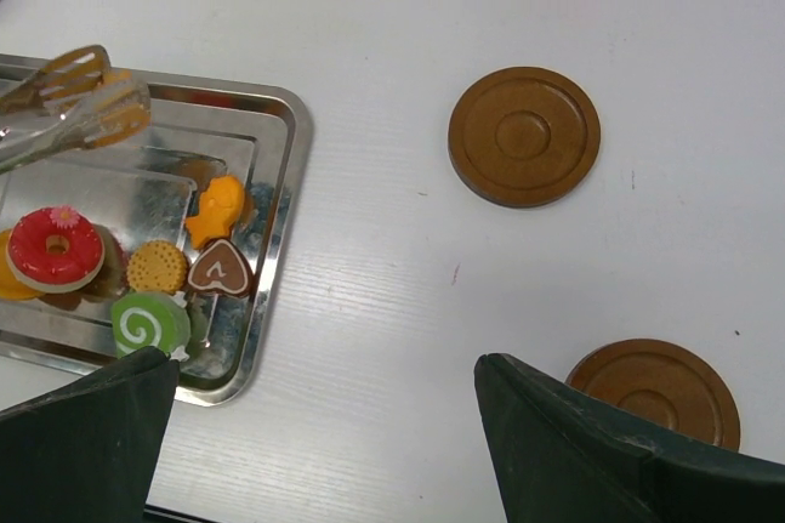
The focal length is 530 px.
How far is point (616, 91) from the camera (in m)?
0.394
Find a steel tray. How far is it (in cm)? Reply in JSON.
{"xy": [231, 128], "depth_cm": 43.4}
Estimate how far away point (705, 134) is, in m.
0.379
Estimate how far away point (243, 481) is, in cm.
38.8
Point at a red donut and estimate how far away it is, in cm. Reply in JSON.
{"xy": [55, 243], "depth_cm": 40.6}
